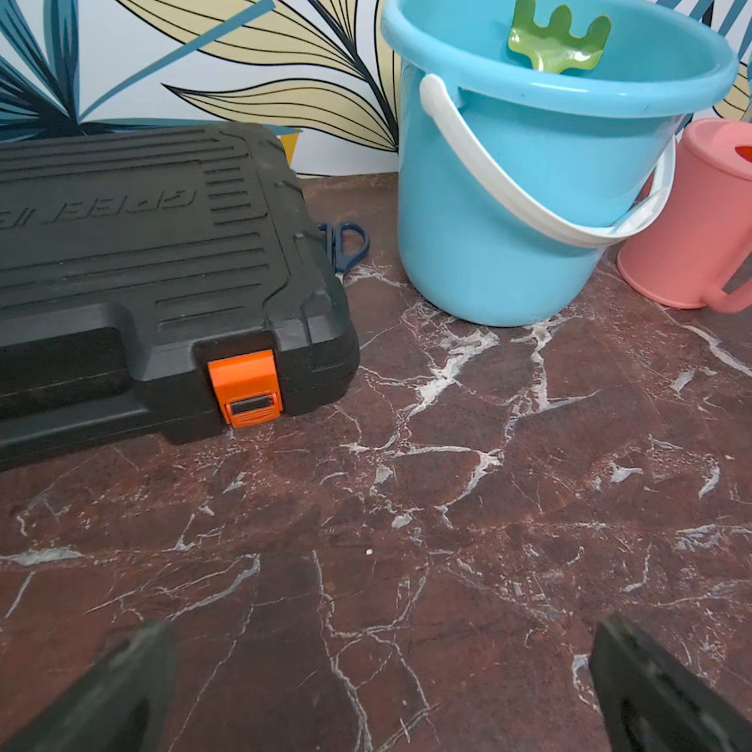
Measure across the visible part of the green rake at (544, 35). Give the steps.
Physical size ≈ 7.3 cm
Edge pixels: (511, 29), (604, 48)
Apparent size = sqrt((604 - 511)^2 + (48 - 29)^2) = 95 px
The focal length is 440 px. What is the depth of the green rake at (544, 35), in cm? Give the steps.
Distance from the camera = focal length * physical size / apparent size = 440 * 7.3 / 95 = 33.8 cm
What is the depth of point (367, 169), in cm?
54.7
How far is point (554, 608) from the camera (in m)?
0.24
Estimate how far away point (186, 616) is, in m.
0.23
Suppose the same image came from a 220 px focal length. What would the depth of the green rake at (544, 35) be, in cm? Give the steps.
Distance from the camera = focal length * physical size / apparent size = 220 * 7.3 / 95 = 16.9 cm
